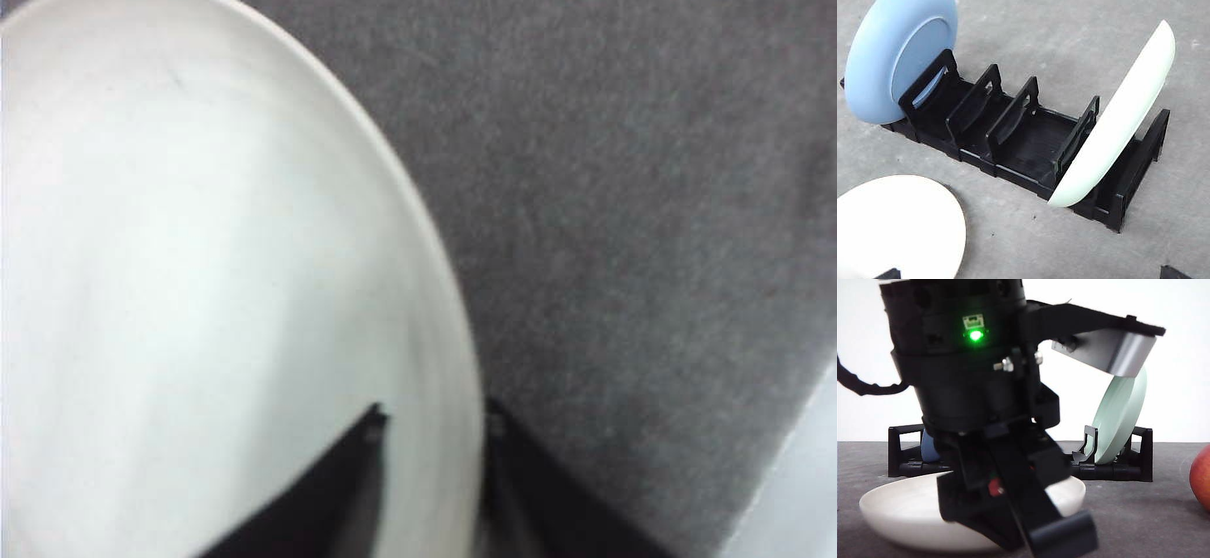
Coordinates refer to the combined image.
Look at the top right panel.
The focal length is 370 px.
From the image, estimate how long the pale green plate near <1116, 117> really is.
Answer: Roughly 0.170 m.
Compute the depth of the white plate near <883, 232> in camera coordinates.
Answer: Roughly 0.465 m.
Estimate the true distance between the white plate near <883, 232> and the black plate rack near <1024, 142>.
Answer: Roughly 0.211 m.
